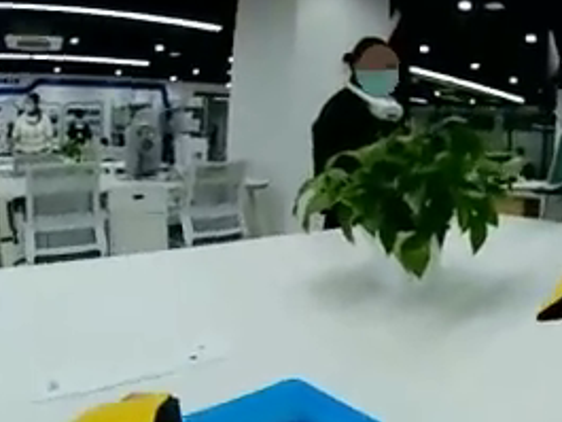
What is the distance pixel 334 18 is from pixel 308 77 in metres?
0.60

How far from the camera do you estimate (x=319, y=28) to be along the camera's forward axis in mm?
3443

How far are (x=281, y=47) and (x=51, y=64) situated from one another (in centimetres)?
399.6

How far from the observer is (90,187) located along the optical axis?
2408 millimetres

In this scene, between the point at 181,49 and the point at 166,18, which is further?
the point at 181,49

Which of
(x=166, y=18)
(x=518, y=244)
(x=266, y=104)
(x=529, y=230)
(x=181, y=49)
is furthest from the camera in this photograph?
(x=181, y=49)

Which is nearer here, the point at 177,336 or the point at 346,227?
the point at 177,336

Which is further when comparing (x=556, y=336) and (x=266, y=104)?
(x=266, y=104)

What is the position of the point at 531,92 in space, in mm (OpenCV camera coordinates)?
(2885, -1426, 4538)

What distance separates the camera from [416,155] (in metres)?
0.80

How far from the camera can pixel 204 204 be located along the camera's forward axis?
10.038ft

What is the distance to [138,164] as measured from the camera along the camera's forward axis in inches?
135.39

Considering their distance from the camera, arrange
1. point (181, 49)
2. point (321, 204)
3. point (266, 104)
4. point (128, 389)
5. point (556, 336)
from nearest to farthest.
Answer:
point (128, 389), point (556, 336), point (321, 204), point (266, 104), point (181, 49)

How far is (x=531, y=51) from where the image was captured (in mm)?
4463

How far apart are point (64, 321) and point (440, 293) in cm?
69.2

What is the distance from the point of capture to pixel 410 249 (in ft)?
2.44

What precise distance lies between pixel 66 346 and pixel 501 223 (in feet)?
5.19

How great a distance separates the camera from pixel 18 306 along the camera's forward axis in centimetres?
70.1

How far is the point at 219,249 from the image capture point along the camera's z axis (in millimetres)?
1200

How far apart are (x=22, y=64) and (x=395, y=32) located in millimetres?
4969

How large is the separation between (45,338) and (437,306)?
665 mm

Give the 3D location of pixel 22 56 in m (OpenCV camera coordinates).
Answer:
(-3.691, -1.996, 5.161)

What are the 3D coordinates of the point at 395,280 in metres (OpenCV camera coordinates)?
(0.238, 0.149, 0.917)
